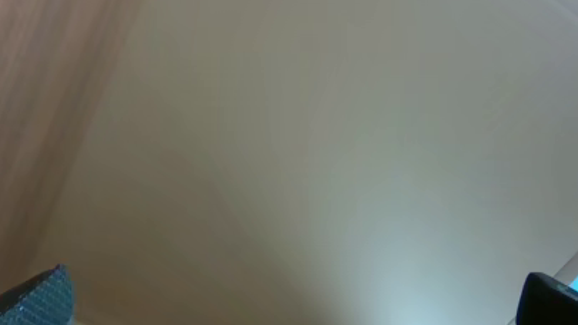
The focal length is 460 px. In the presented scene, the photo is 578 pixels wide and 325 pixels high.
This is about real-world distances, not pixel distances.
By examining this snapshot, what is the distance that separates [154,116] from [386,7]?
1.085 ft

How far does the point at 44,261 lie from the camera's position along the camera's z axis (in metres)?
0.719

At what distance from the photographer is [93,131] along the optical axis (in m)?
0.626

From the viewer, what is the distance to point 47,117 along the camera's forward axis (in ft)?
1.504

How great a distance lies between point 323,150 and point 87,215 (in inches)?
14.01

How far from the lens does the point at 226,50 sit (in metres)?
0.579

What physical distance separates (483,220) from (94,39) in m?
0.576

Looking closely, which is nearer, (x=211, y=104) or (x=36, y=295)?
(x=36, y=295)

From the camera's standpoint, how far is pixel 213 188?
0.666m

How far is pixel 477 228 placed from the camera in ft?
2.284

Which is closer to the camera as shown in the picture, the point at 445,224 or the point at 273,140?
the point at 273,140

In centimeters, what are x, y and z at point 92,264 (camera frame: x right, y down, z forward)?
(-30.0, 15.4, 72.2)

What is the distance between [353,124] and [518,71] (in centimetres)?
22.6

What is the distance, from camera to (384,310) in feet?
2.502

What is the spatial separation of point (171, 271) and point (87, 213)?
0.504 ft

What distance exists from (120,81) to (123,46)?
0.048 meters

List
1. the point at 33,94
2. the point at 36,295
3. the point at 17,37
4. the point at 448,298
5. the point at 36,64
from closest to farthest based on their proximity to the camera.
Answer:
the point at 36,295
the point at 17,37
the point at 36,64
the point at 33,94
the point at 448,298

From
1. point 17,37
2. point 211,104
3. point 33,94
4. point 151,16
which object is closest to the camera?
point 17,37

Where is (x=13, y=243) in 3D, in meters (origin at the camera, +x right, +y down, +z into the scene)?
(-0.329, 0.095, 0.563)

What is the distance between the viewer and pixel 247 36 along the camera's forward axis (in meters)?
0.572

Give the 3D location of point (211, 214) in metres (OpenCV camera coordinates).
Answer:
(-0.112, 0.074, 0.684)

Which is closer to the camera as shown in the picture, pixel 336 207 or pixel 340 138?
pixel 340 138

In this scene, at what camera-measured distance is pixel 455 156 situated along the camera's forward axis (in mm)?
644
